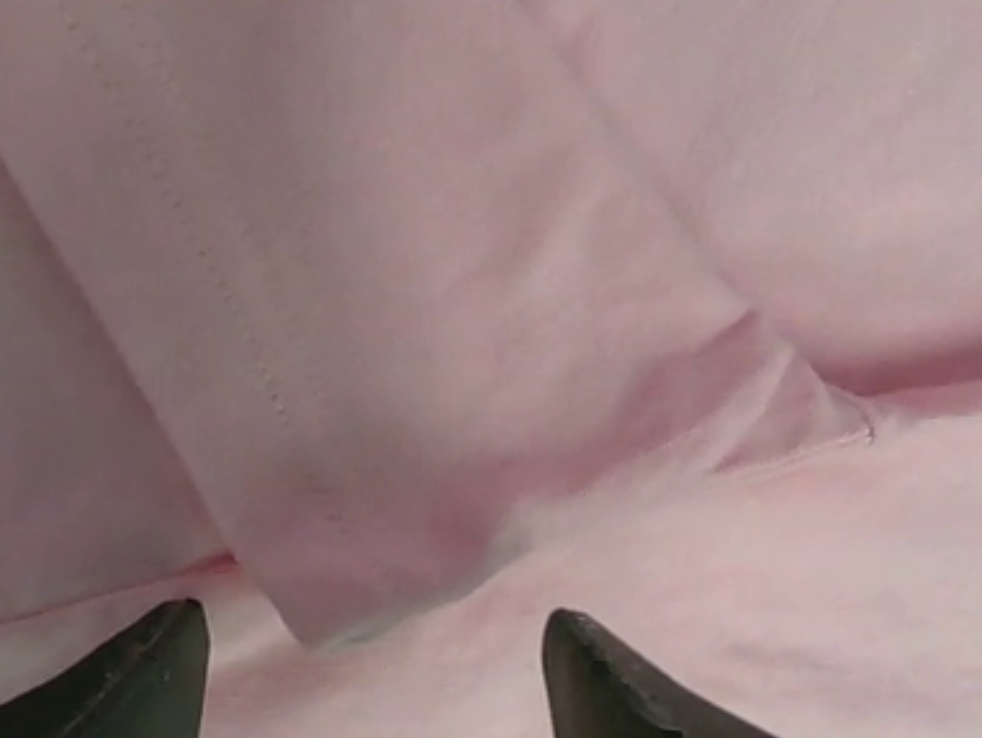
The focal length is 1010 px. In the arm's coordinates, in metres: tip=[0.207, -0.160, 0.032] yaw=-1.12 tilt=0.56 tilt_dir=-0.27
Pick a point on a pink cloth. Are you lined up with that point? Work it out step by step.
Pink cloth: pixel (397, 268)
Spot straight below the gripper: (367, 629)
Offset right in the image ≈ 0.012 m
Offset up in the image ≈ 0.048 m
Image right, in the arm's axes = (cos(yaw), sin(yaw)) = (cos(-1.12), sin(-1.12)) = (0.436, -0.900)
Image up, in the arm's axes = (-sin(yaw), cos(yaw)) = (0.900, 0.436)
Move = offset right × image right + offset up × image up = 0.012 × (0.436, -0.900) + 0.048 × (0.900, 0.436) = (0.048, 0.010) m
Target = tip + move = (0.207, -0.160) + (0.048, 0.010) = (0.255, -0.150) m
Length of the move = √(0.048² + 0.010²) = 0.049 m
Lined up (within 0.02 m)? 0.049 ≥ 0.02, so no
